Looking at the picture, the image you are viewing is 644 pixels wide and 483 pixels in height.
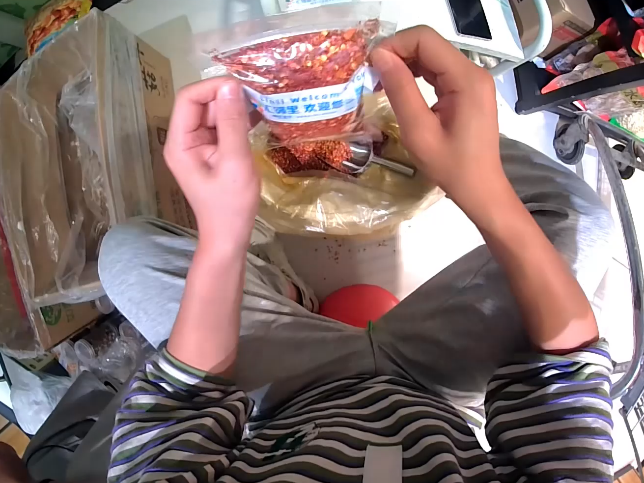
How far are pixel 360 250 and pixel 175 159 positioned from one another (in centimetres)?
57.6

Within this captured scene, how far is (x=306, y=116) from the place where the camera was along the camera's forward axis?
0.195m

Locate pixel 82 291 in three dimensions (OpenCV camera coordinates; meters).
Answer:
(-0.423, 0.086, 0.407)

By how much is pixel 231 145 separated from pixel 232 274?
0.365 feet

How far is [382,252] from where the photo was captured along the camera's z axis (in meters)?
0.724

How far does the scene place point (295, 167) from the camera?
0.681m

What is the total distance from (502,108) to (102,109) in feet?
2.999

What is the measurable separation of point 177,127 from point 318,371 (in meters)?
0.364

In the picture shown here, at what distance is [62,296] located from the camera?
1.346ft

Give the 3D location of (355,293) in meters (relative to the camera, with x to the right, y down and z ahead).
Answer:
(0.087, 0.134, 0.770)

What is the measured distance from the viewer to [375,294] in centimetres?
74.5

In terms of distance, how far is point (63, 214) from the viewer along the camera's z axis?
20.63 inches

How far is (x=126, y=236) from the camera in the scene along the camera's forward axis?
28.3 centimetres

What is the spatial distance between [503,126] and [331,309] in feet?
2.279

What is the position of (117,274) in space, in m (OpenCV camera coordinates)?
(-0.222, 0.035, 0.273)

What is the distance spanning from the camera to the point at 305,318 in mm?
406

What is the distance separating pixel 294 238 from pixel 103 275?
0.482 m

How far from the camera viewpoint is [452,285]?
1.246 feet
